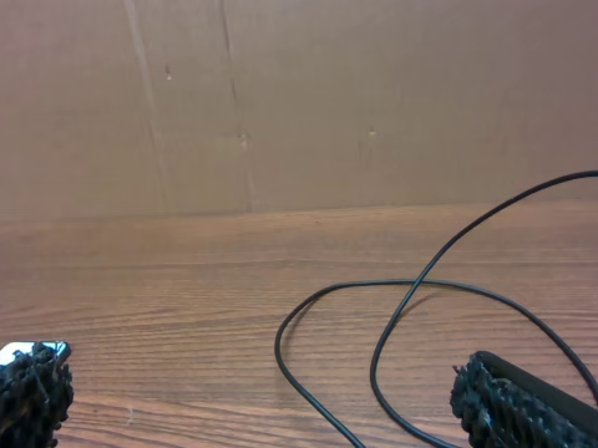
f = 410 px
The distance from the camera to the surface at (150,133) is 627 millimeters.
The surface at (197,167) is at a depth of 640 millimeters.
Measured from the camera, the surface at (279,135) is 605 millimeters away.
